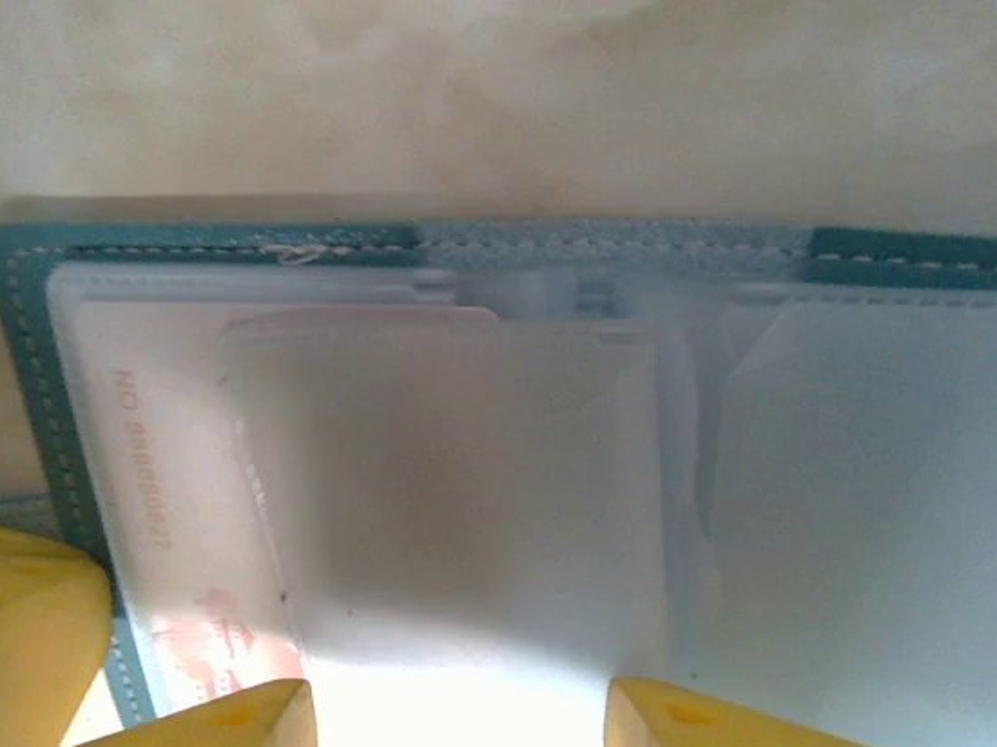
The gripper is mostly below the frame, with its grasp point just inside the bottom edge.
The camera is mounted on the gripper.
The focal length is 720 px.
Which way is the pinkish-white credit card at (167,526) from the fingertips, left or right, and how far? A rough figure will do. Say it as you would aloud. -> Four centimetres to the left
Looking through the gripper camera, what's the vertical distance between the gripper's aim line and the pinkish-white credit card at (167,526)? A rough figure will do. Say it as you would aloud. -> Two centimetres up
